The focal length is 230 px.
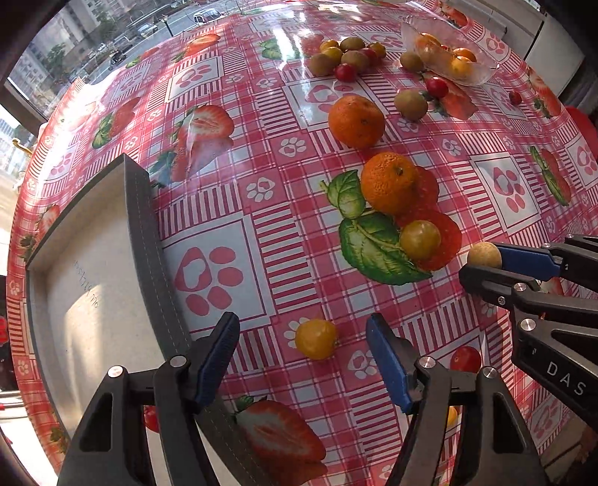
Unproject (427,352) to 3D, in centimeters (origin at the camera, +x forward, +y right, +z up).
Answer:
(11.6, 7.7, -5.9)

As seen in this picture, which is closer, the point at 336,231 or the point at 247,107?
the point at 336,231

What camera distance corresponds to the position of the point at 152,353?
0.122 m

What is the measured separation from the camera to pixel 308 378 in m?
0.119

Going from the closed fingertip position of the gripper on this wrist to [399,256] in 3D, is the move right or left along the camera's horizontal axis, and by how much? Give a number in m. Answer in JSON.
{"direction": "right", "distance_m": 0.059}

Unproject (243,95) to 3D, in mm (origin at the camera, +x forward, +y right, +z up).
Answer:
(172, -54, 148)

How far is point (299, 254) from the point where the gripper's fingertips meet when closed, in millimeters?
36

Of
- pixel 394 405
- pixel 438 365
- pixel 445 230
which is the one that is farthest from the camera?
pixel 445 230

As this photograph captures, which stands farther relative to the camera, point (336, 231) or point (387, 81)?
point (387, 81)

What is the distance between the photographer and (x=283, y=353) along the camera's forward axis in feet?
0.405

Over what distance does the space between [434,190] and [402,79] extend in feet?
0.447

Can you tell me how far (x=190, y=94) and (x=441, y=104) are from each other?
0.840 feet

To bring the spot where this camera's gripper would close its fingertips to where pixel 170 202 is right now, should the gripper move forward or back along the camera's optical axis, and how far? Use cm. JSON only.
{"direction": "forward", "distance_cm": 2.1}

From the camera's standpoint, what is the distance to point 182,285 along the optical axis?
0.136m

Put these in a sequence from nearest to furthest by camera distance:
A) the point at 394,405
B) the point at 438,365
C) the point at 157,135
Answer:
the point at 438,365 < the point at 394,405 < the point at 157,135

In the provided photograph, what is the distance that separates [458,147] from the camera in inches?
5.69

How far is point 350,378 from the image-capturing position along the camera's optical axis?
0.118 m

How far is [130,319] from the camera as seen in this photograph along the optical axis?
5.02 inches

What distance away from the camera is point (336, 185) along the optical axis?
0.470 feet

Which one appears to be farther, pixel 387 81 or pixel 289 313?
pixel 387 81

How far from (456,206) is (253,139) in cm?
15.8

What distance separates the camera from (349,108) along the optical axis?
120 mm

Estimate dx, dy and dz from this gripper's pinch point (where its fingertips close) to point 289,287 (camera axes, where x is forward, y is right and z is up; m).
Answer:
(0.001, -0.006, 0.017)

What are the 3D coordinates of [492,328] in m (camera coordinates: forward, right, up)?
(0.113, 0.133, -0.051)

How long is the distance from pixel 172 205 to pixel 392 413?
207mm

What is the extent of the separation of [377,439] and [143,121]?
0.357 meters

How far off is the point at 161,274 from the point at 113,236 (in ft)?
0.246
